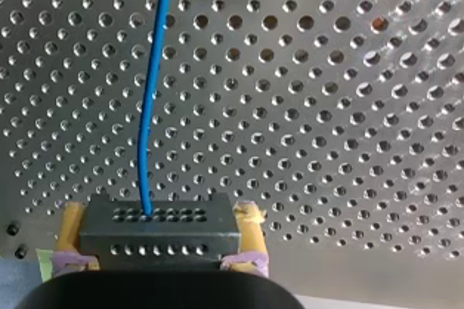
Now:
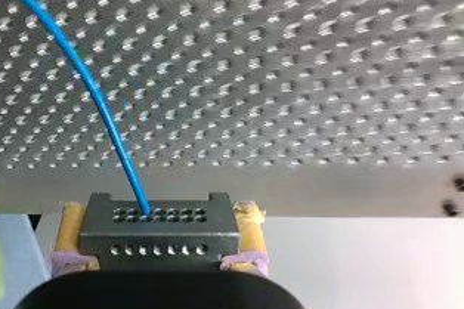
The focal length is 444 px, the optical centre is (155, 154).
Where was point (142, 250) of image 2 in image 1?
moved
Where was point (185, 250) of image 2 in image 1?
moved
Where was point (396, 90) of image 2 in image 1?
out of view
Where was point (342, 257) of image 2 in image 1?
out of view
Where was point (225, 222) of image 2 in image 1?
on the gripper
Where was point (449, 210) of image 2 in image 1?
out of view
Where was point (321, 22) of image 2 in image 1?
out of view
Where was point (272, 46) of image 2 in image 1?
out of view
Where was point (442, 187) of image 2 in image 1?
out of view
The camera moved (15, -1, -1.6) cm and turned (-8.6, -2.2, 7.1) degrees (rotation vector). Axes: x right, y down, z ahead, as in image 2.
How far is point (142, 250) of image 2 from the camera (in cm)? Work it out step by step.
Same point in image 1: it moved, so can't triangulate
Depth ≈ 11.3 cm
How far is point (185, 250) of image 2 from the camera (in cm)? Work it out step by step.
Same point in image 1: it moved, so can't triangulate
Depth ≈ 11.2 cm
